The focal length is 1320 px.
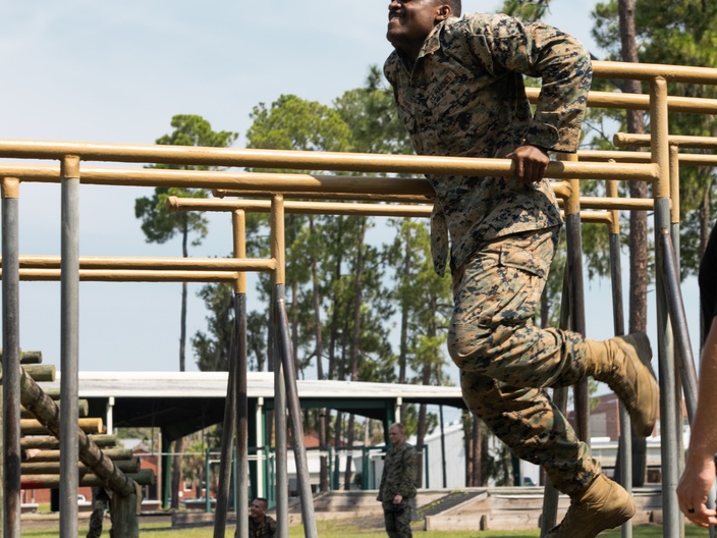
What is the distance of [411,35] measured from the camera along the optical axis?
4312 millimetres

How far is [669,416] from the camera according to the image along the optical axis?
407cm

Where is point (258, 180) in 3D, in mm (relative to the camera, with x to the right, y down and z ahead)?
(-296, -260, 3909)

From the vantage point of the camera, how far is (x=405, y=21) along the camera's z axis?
4.31 m

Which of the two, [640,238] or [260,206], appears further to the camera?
[640,238]

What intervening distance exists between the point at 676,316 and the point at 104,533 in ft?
71.0

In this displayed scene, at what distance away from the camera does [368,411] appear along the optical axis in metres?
33.1

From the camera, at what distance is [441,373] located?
49.3m

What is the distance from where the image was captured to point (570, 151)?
4048 millimetres

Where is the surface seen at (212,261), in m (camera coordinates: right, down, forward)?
(-0.56, -0.03, 5.13)

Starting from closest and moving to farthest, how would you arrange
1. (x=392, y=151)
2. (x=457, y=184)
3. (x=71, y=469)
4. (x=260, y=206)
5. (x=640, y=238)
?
(x=71, y=469), (x=457, y=184), (x=260, y=206), (x=640, y=238), (x=392, y=151)

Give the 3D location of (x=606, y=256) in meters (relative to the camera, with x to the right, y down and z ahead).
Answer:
(5.16, -0.26, 27.37)

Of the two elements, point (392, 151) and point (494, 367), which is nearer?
point (494, 367)

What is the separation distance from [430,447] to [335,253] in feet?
51.5

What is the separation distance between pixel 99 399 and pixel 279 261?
28547mm

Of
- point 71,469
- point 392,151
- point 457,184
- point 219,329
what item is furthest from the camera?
point 219,329

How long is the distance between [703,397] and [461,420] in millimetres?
46735

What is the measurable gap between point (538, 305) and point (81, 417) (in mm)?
10982

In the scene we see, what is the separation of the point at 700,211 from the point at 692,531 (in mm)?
9839

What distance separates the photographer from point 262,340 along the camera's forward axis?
2025 inches

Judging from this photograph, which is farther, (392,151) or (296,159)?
(392,151)

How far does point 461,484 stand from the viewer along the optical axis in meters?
57.2

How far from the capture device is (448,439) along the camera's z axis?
55968mm
